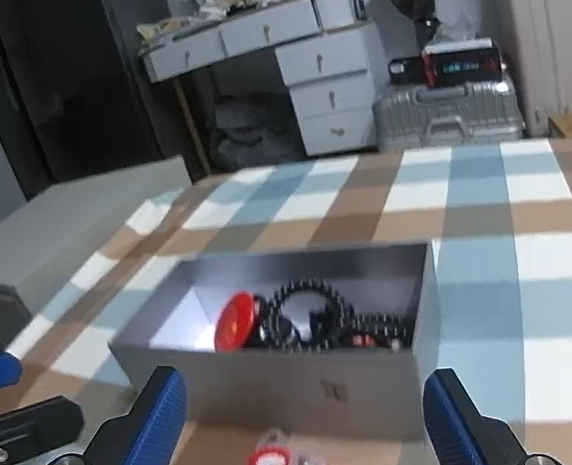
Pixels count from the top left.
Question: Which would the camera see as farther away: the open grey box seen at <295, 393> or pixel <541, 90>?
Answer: pixel <541, 90>

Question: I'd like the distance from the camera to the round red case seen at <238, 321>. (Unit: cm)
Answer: 26.4 cm from the camera.

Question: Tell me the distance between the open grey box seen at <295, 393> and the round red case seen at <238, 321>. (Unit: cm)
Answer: approx 6.5 cm

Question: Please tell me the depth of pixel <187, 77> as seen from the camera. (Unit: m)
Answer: Roughly 2.020 m.

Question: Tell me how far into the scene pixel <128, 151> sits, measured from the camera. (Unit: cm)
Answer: Maybe 209.6 cm.

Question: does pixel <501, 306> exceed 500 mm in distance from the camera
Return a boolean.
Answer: false

